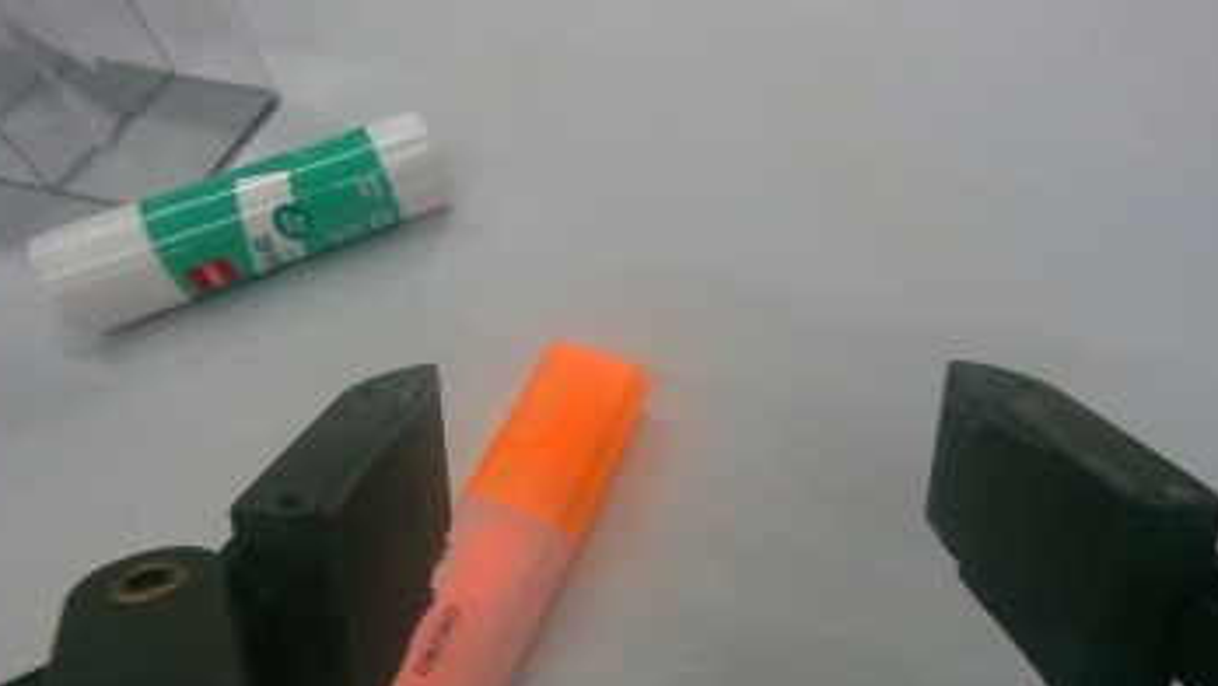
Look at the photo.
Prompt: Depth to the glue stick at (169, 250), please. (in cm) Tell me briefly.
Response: The depth of the glue stick at (169, 250) is 18 centimetres.

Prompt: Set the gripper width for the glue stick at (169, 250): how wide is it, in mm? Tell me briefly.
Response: The glue stick at (169, 250) has a width of 24 millimetres.

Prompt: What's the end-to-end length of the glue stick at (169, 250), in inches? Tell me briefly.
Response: End to end, the glue stick at (169, 250) spans about 4 inches.

